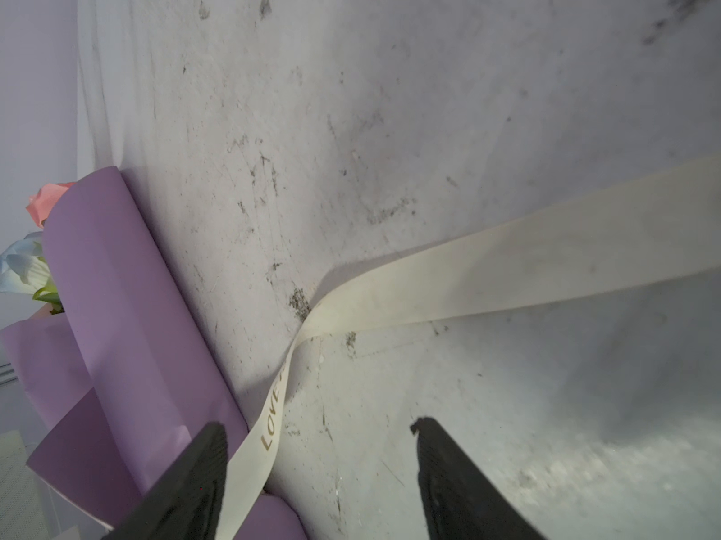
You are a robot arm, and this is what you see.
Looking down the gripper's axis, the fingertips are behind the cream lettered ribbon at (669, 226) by 0.3in.
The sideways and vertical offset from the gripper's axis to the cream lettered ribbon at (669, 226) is 3.4in right and 2.4in up.
